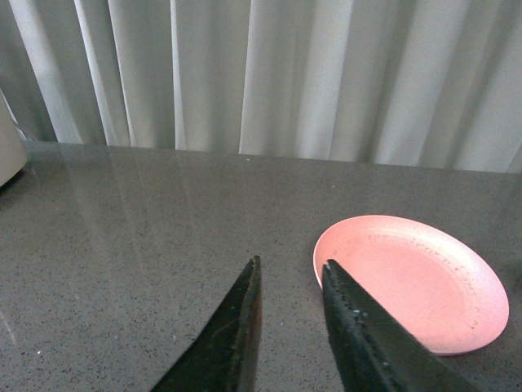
What's the hand-relative offset to the plate near 457,327? In gripper coordinates, the offset from the fingertips to the plate near 457,327 is 21.2 centimeters to the right, 23.4 centimeters down and 16.5 centimeters forward.
